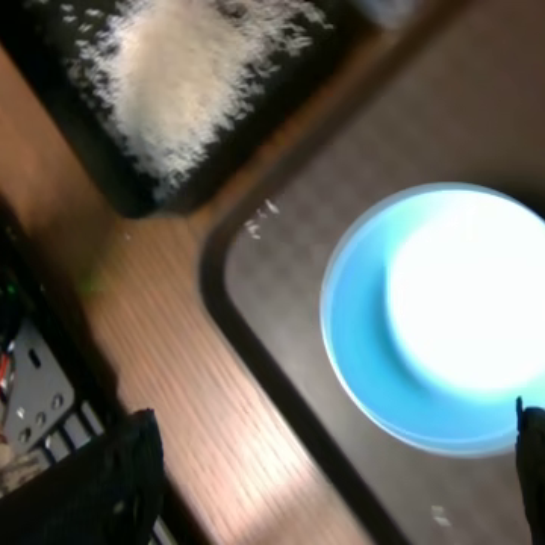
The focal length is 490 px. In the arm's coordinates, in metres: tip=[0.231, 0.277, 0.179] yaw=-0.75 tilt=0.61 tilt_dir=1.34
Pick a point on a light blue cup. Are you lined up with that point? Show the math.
Light blue cup: at (456, 424)
Going straight down, the gripper lands at: (439, 366)
Gap right in the picture ~ 0.010 m
Gap up in the picture ~ -0.026 m
Picture right, in the arm's axes = (cos(yaw), sin(yaw)) = (cos(-0.75), sin(-0.75)) = (0.732, -0.682)
Picture up, in the arm's axes = (-sin(yaw), cos(yaw)) = (0.682, 0.732)
Move = gap right * picture right + gap up * picture up = 0.010 * (0.732, -0.682) + (-0.026) * (0.682, 0.732) = (-0.010, -0.026) m
New position = tip + move = (0.231, 0.277) + (-0.010, -0.026) = (0.221, 0.251) m
Distance to move = sqrt((-0.010)**2 + (-0.026)**2) = 0.028 m
Lined up (within 0.02 m)? 0.028 >= 0.02, so no
